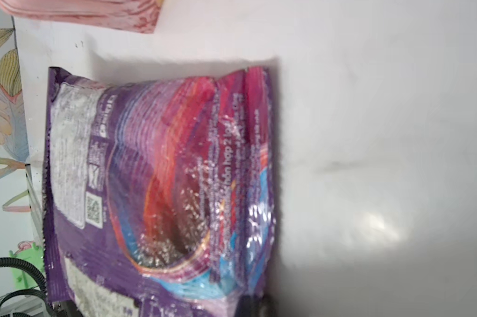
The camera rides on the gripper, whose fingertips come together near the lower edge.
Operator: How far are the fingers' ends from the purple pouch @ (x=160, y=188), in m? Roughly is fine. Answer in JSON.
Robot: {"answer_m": 0.05}
